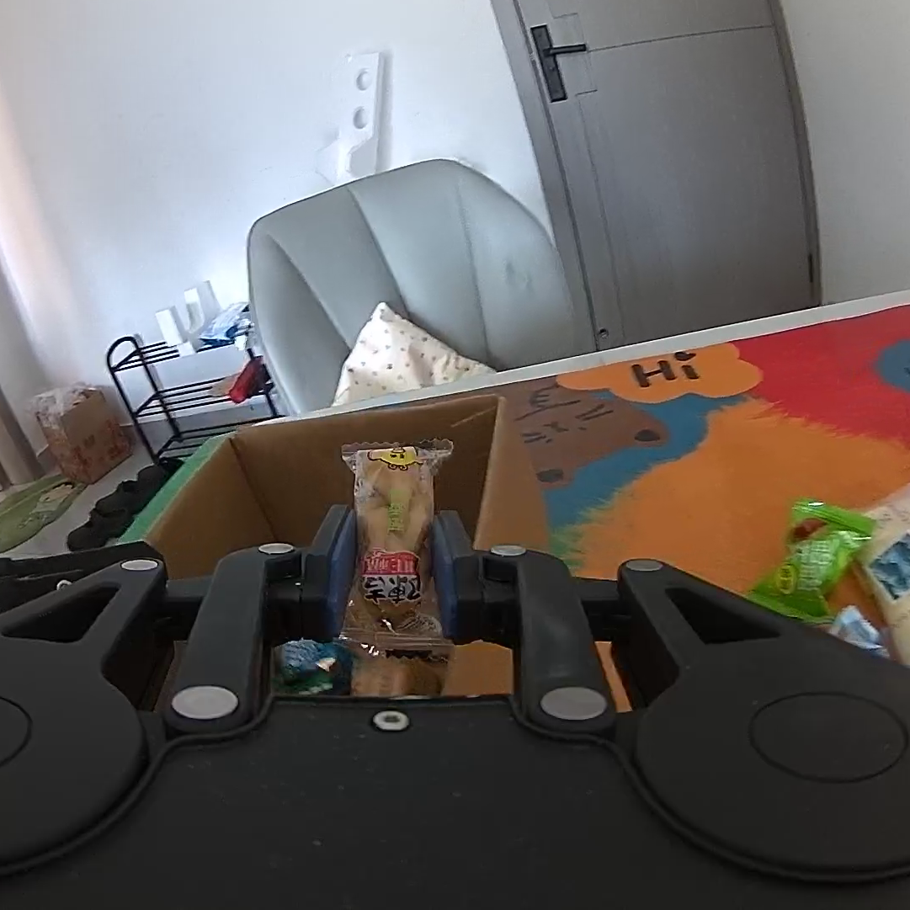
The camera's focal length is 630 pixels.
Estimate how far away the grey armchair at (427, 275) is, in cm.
91.8
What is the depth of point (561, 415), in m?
0.46
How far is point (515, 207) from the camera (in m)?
0.92
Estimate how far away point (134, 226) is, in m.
2.15
